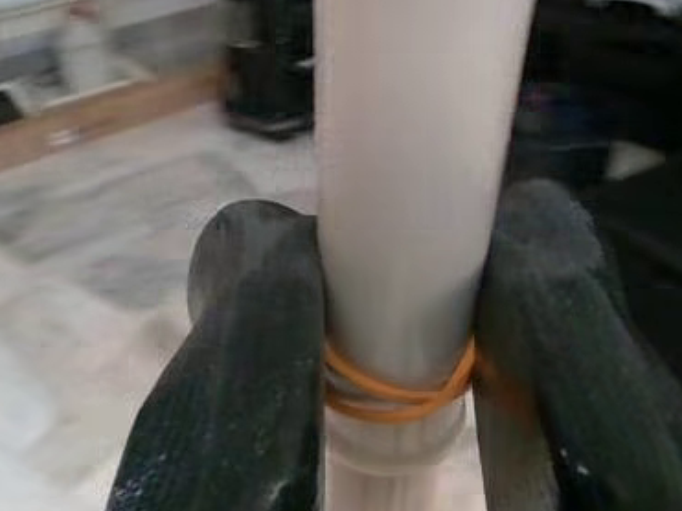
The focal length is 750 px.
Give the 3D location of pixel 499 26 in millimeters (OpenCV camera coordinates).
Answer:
(15, -21, 68)

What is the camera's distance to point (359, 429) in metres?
0.095

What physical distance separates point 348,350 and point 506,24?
4.1cm

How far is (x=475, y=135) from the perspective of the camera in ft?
0.243

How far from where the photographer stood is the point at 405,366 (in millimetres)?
89

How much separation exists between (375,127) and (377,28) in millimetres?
10

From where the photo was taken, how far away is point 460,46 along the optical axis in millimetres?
67

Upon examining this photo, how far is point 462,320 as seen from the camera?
0.089 m

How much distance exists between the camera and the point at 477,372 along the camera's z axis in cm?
9.4

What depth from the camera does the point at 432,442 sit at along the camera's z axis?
0.343 feet

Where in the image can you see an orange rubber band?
(440,399)

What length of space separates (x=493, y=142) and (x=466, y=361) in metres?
0.030

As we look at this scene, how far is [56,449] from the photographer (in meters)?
1.059

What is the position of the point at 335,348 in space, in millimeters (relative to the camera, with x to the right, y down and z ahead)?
(-1, 11, 90)

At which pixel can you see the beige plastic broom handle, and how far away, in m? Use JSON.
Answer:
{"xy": [418, 90], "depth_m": 0.069}
